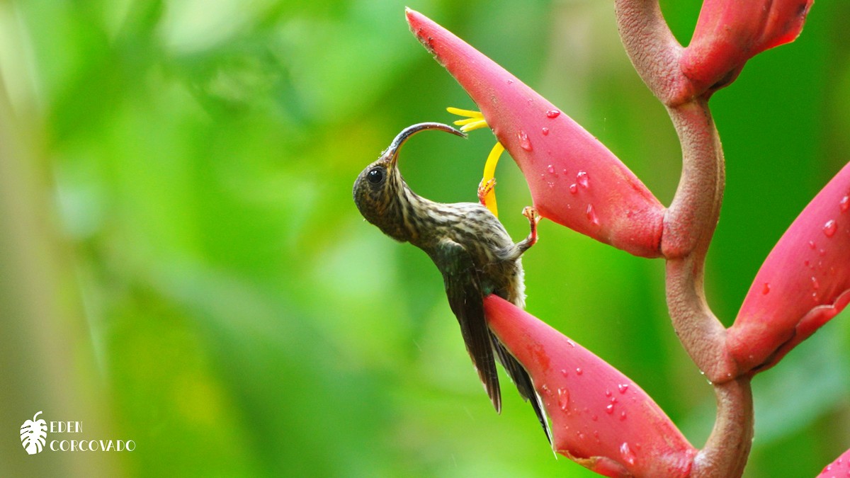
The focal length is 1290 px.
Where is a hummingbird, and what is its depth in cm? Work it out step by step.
Position in the image: (457, 258)
Endpoints: (391, 143), (549, 439)
Size in the image = sqrt((549 - 391)^2 + (439 - 143)^2) = 336 px
Physical size ≈ 11.6 cm
Distance = focal length * physical size / size in the image = 1290 * 11.6 / 336 = 44.5 cm
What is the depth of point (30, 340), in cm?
41.5
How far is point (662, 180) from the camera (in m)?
0.584
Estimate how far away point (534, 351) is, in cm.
33.6
